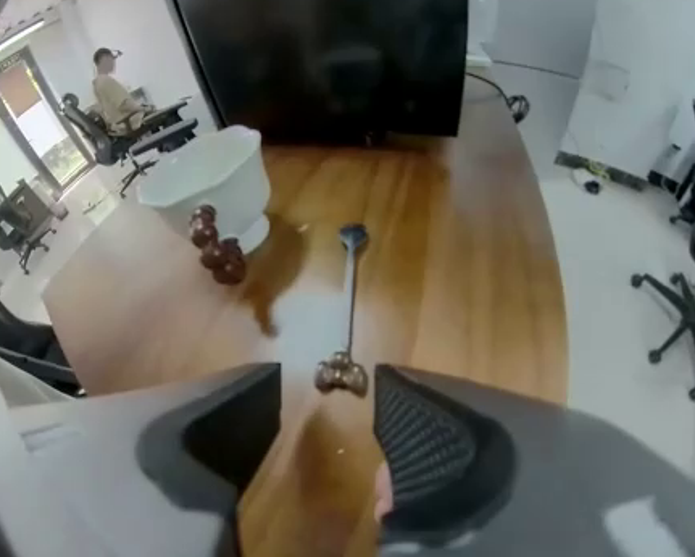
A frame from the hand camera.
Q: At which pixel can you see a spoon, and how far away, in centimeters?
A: (x=350, y=305), 16.7 cm
